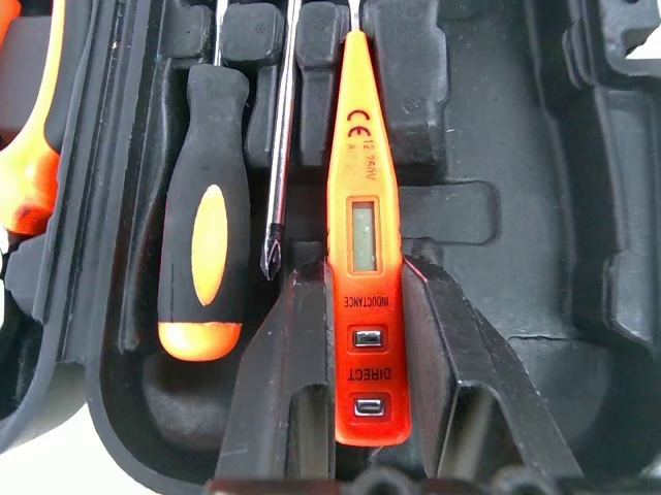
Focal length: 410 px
what depth is the small all-orange screwdriver seen at (364, 237) at
In cm, please.

9.2 centimeters

So how far is point (174, 110) from the small all-orange screwdriver seen at (364, 237), in cm?

7.1 centimeters

Say the depth of point (174, 110). In cm, please.

11.9 centimeters

Estimate the distance between the camera and point (451, 327). In cm, please.

6.8 centimeters

How far off is point (496, 171) from whoever took this picture, in cm?

11.8 centimeters

How far away from the viewer does point (81, 32) sit, in cm?

12.2 centimeters

Please identify which of point (185, 324) and point (42, 20) is nearest the camera.

Point (185, 324)

I'm wondering how far point (185, 324) is from point (42, 20). In cm, please.

11.8 centimeters

